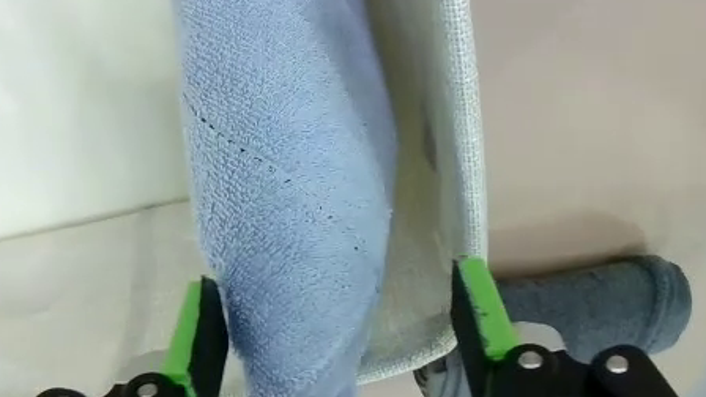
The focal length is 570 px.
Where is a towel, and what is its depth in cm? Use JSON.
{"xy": [290, 140], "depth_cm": 15.8}
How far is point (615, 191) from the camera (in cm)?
33.2
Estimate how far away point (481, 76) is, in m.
0.29
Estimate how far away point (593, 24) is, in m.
0.28
